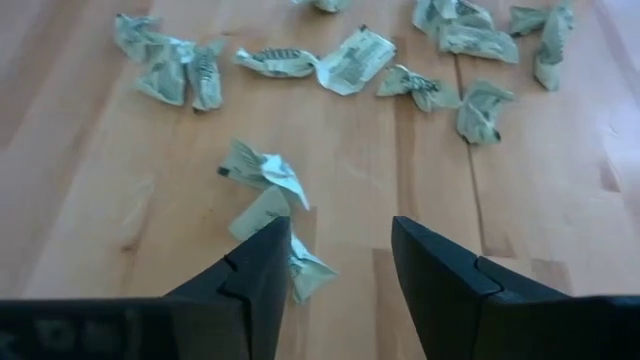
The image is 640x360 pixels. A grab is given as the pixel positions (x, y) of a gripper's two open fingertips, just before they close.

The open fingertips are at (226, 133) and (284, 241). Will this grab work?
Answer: Yes

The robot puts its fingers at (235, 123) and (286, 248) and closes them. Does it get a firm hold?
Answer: Yes

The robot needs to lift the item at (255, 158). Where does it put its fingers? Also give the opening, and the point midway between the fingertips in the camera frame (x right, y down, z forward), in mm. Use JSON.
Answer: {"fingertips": [[235, 128], [291, 239]], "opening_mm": 73, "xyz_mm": [-30, 1, 175]}

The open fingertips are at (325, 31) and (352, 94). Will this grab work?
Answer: No

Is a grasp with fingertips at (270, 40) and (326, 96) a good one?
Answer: No

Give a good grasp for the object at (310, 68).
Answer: [[282, 36], [295, 101]]

